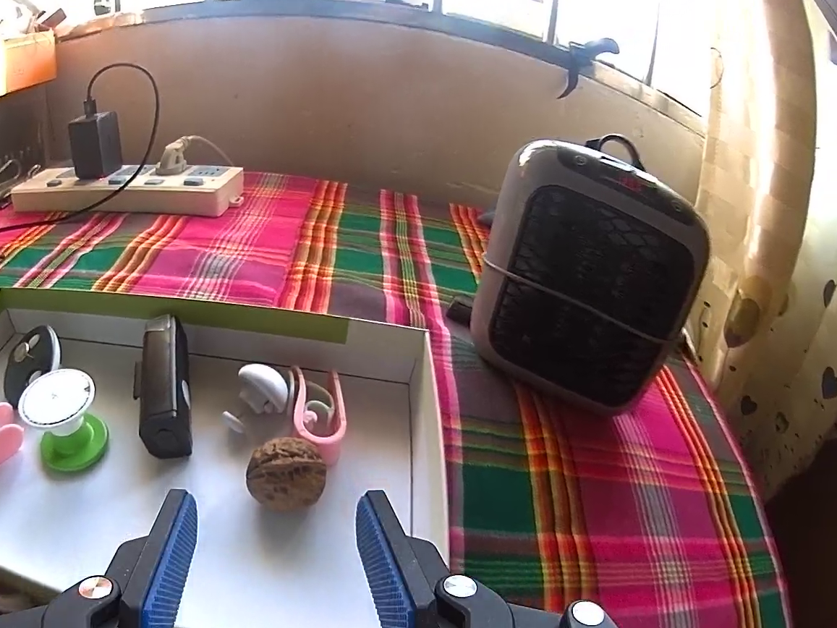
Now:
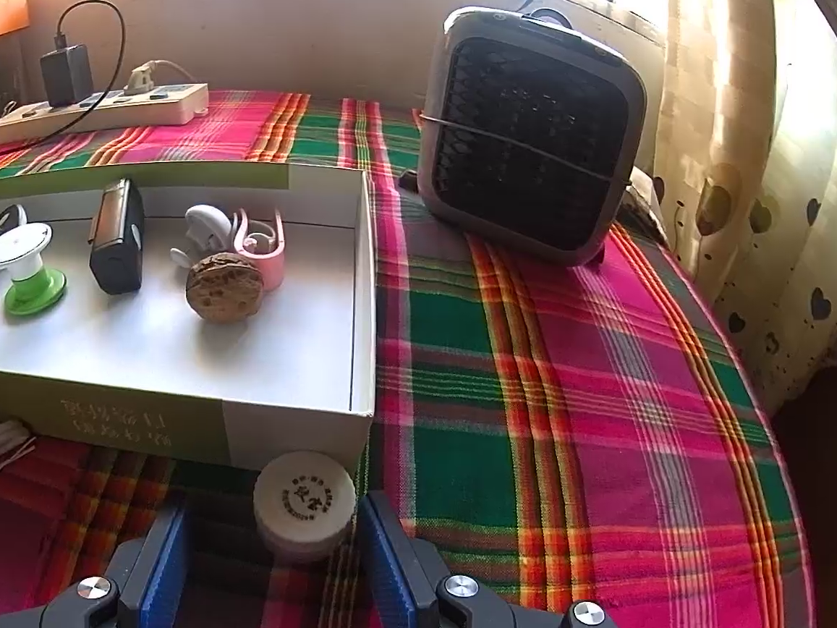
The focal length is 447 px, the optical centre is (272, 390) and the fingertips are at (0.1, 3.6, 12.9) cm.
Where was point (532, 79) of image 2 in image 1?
[603, 234]
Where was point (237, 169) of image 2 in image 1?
[292, 318]
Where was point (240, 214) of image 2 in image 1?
[296, 374]
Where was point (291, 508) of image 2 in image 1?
out of view
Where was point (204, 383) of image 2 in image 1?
[267, 580]
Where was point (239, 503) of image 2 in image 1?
out of view
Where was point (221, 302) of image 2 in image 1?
[285, 498]
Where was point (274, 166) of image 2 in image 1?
[327, 306]
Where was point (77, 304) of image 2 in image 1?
[122, 465]
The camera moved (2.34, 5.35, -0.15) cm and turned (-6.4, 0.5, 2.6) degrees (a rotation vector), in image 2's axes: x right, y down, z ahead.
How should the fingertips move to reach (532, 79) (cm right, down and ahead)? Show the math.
Same point in image 1: (603, 234)
Lens distortion: too large to triangulate
Depth ≈ 14.4 cm
Right of the camera ≈ 12.2 cm
Down from the camera ≈ -14.6 cm
Offset = (right, down, depth) - fingertips = (12.2, -14.6, 14.4) - (0.1, 3.6, 12.9) = (12.1, -18.2, 1.5) cm
Between the fingers? no
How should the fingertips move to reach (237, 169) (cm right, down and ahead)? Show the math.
Same point in image 1: (292, 318)
Lens distortion: too large to triangulate
Depth ≈ 20.1 cm
Right of the camera ≈ -1.7 cm
Down from the camera ≈ -10.9 cm
Offset = (right, down, depth) - fingertips = (-1.7, -10.9, 20.1) - (0.1, 3.6, 12.9) = (-1.8, -14.5, 7.2) cm
Between the fingers? no
